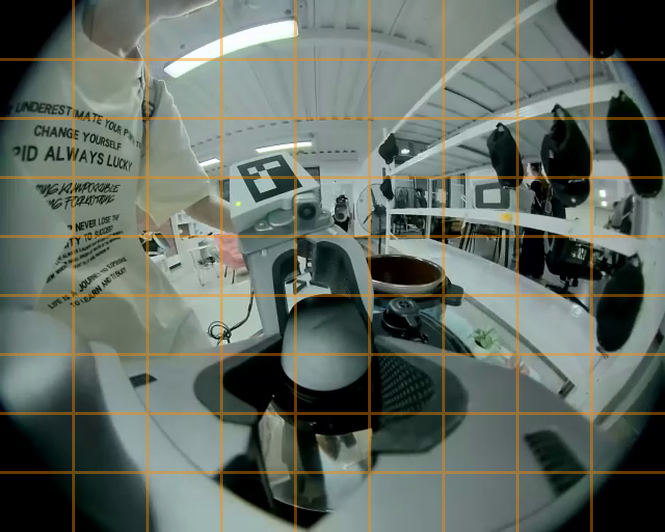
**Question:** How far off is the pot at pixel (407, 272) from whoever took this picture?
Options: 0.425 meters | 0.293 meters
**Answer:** 0.425 meters

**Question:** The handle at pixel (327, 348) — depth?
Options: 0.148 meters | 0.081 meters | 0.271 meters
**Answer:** 0.081 meters

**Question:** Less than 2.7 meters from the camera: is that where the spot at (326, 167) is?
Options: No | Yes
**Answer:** No

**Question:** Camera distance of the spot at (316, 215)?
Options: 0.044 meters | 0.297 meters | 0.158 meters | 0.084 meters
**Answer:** 0.158 meters

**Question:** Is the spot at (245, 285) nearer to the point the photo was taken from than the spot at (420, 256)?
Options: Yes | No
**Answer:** No

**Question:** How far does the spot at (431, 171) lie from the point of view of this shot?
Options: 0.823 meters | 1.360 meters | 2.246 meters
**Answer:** 1.360 meters

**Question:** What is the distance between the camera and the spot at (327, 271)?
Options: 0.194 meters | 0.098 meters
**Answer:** 0.194 meters

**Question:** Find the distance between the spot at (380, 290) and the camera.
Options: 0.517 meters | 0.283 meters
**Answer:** 0.283 meters

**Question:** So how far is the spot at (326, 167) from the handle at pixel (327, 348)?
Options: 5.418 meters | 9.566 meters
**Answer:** 5.418 meters

